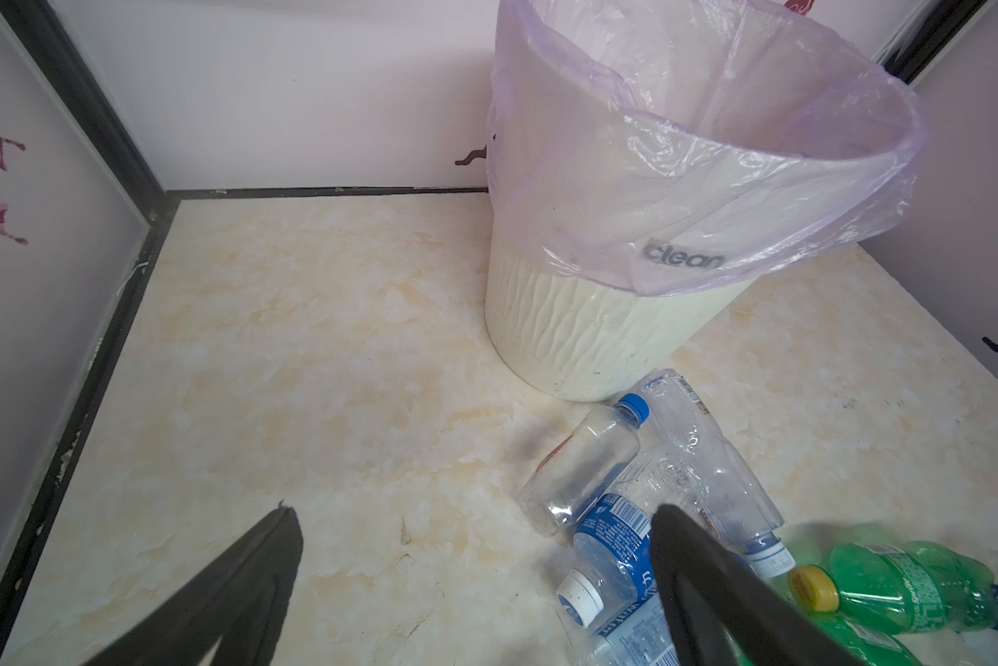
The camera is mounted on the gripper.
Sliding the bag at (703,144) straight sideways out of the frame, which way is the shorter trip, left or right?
right

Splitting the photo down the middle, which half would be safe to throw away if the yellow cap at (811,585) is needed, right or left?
left

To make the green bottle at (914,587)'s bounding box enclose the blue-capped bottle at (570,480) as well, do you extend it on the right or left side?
left

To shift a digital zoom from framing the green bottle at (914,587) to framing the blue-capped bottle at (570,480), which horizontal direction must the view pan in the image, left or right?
left

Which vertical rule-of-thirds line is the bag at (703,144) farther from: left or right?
left

